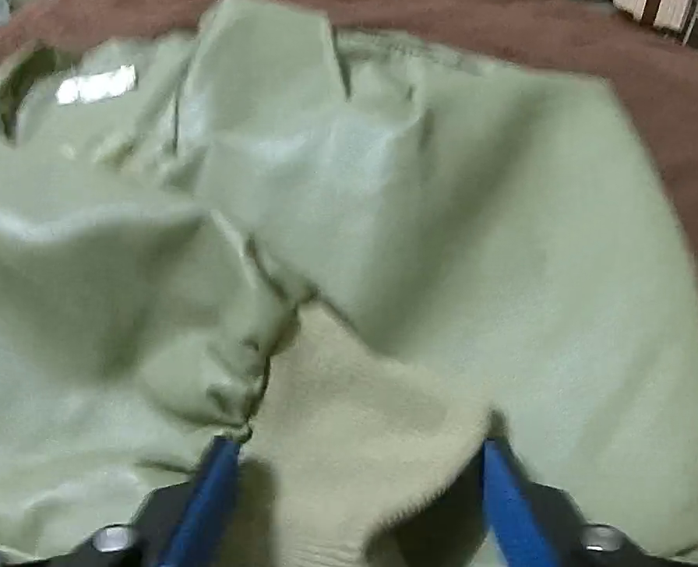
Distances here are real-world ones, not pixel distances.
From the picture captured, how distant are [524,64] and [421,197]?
0.167 m

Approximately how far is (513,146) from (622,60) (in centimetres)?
18.7

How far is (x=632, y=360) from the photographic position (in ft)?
0.456

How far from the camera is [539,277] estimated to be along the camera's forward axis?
16.3cm

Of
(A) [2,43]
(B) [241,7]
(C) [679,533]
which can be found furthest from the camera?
(A) [2,43]

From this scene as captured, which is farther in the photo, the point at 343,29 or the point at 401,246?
the point at 343,29

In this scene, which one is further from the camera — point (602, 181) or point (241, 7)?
point (241, 7)

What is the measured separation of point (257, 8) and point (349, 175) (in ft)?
0.549

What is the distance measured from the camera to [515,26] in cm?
29.8

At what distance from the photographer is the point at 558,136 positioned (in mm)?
192

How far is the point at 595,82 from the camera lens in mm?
213

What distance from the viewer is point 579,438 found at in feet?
0.423

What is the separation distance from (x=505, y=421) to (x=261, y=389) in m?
0.074

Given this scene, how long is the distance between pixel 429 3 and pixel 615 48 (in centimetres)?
14.3

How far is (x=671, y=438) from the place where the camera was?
12.4cm

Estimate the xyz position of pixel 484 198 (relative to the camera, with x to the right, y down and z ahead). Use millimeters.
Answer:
(51, -33, 176)

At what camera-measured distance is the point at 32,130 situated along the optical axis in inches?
9.93

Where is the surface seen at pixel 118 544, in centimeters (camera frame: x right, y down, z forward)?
(-4.1, 4.5, 6.8)

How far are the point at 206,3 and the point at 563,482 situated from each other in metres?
0.416

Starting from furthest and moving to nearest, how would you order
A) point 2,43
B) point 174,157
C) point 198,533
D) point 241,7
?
point 2,43, point 241,7, point 174,157, point 198,533

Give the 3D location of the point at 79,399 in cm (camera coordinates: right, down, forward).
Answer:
(-9.4, 3.9, 14.6)

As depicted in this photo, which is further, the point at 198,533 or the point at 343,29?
the point at 343,29

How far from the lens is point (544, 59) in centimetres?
27.0
